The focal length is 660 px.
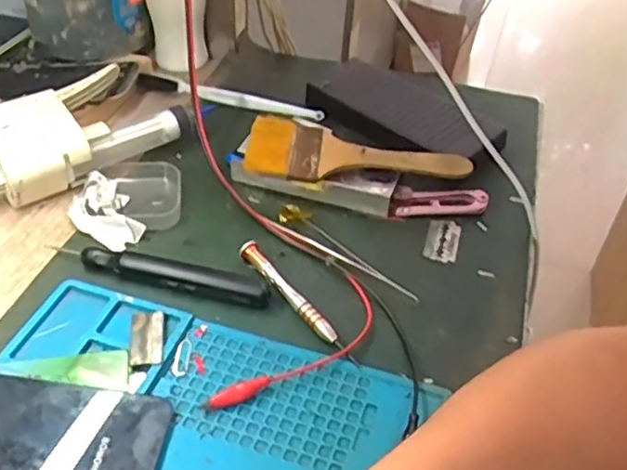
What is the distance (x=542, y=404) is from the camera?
29.5 cm

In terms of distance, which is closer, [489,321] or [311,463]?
[311,463]

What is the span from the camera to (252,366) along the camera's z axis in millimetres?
376

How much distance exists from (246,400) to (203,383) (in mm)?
28

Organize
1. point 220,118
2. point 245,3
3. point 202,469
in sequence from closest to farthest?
point 202,469, point 220,118, point 245,3

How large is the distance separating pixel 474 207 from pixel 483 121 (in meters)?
0.102

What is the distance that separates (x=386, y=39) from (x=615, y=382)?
213.3 centimetres

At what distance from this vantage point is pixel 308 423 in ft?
1.151

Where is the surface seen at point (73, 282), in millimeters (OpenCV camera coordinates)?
(-150, 30, 412)

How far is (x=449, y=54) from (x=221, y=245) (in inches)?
80.11

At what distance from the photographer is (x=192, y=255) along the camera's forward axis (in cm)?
44.8

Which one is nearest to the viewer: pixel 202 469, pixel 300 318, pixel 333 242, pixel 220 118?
pixel 202 469

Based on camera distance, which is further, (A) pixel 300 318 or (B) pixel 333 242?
(B) pixel 333 242

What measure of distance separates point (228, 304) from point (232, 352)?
0.036 m

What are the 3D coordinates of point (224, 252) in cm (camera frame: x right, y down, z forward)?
(-6.0, 1.2, 44.5)

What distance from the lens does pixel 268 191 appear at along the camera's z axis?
0.505 meters

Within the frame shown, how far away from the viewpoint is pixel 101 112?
553 mm

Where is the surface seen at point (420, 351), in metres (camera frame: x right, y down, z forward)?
(0.064, 0.070, 0.397)

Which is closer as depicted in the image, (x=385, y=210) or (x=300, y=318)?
(x=300, y=318)

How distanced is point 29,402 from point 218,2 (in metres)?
0.413

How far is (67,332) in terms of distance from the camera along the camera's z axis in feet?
1.268

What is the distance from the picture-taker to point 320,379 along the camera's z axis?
370 mm

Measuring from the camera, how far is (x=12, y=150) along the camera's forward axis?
0.444m
